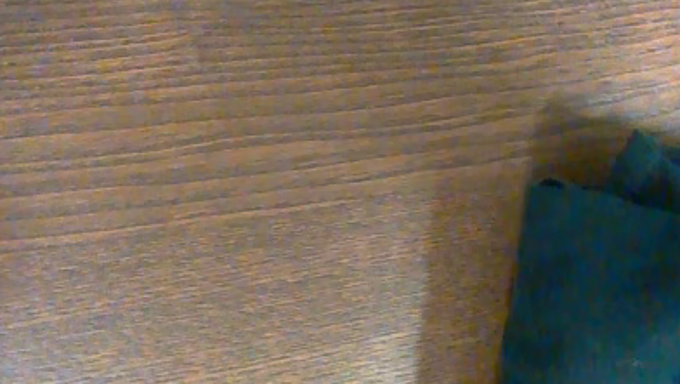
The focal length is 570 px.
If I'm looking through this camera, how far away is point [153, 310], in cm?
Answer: Roughly 19.2 cm
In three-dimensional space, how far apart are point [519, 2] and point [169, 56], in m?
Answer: Roughly 0.126 m
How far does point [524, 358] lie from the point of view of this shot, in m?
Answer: Roughly 0.189 m
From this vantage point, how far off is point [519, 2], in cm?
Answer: Roughly 20.9 cm
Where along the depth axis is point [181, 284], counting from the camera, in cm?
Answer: Roughly 19.3 cm
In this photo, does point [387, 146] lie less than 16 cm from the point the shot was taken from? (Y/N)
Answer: N
